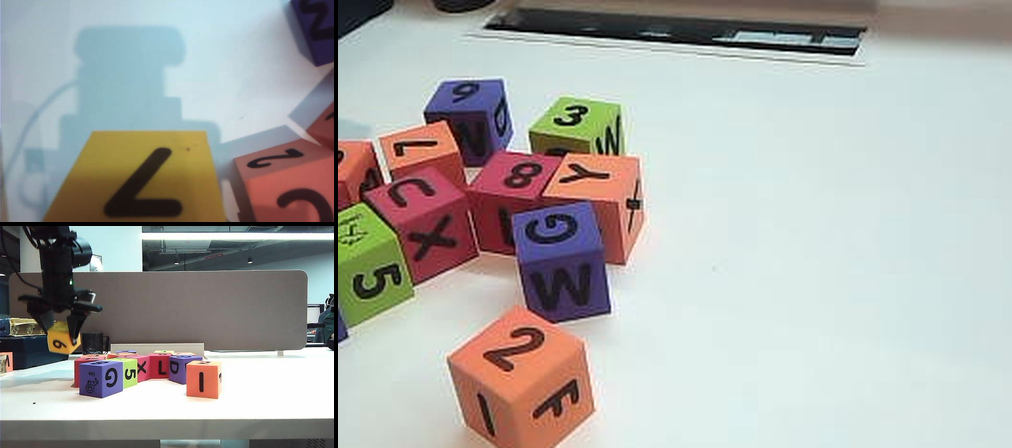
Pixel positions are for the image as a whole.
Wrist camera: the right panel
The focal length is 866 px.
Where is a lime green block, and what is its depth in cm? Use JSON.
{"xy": [577, 128], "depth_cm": 60.5}
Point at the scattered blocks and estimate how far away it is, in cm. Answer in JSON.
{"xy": [440, 212], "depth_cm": 55.3}
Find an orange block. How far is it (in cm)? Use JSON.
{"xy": [522, 386], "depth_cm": 41.5}
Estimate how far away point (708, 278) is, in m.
0.54
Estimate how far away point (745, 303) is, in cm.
51.4
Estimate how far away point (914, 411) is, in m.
0.44
